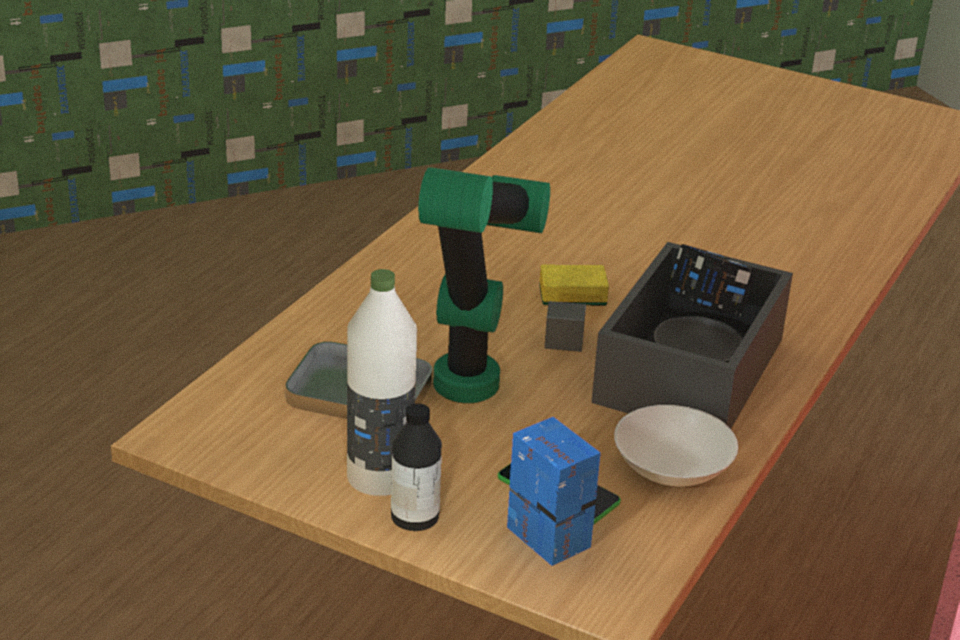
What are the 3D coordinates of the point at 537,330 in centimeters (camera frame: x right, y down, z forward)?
(8.9, 1.6, 252.0)

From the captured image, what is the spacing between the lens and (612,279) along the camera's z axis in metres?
2.66

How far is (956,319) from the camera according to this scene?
14.172 feet

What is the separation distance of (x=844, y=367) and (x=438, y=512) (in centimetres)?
221.5

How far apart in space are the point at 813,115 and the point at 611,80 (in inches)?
16.35

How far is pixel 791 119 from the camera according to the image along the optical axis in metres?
3.23

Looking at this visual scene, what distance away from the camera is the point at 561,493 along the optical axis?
1.99m

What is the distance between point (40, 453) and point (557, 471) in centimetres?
199.8

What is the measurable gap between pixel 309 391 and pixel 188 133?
238.0cm

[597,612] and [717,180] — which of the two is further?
[717,180]

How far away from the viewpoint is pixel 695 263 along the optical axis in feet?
7.93

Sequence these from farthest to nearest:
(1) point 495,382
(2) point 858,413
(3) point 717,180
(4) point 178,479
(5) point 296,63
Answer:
(5) point 296,63, (2) point 858,413, (3) point 717,180, (1) point 495,382, (4) point 178,479

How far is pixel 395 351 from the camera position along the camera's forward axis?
2.04 metres

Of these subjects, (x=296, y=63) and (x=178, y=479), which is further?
(x=296, y=63)

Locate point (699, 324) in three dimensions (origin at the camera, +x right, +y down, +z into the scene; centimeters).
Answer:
(33.5, 0.7, 249.6)

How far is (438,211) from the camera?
6.777 ft

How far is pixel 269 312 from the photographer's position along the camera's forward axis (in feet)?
13.78
